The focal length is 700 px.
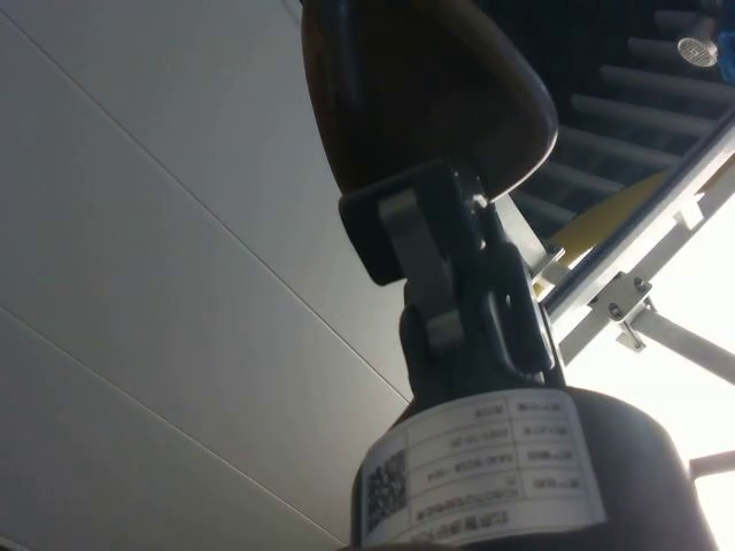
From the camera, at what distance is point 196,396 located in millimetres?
1579

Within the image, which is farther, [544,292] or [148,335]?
[544,292]

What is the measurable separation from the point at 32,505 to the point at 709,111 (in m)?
2.295

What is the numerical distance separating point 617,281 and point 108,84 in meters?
1.332

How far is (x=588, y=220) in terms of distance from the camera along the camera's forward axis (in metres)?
2.242

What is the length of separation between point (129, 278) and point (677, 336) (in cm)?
131.3

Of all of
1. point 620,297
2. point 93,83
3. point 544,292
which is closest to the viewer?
point 93,83

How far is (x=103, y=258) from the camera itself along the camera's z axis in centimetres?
137.6

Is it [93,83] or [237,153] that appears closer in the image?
[93,83]

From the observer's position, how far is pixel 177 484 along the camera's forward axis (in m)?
1.638

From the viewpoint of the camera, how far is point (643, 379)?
1852 mm

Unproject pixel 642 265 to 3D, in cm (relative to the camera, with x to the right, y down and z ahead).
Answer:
(73.1, -5.9, 188.3)

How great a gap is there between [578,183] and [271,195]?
1.376 metres

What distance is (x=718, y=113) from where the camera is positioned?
232.5 centimetres

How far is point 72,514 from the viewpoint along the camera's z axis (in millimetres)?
1548

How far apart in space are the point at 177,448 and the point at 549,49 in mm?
2009

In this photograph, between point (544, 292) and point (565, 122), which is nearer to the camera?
point (544, 292)

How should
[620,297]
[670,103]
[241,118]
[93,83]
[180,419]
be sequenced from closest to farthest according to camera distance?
1. [93,83]
2. [241,118]
3. [180,419]
4. [620,297]
5. [670,103]

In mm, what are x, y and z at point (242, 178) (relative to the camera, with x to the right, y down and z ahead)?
(-260, -225, 1438)

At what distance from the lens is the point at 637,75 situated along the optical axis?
8.350ft

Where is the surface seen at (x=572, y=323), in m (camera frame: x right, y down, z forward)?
(0.538, 0.094, 1.858)

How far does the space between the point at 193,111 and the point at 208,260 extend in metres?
0.305

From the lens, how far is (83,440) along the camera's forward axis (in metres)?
1.495
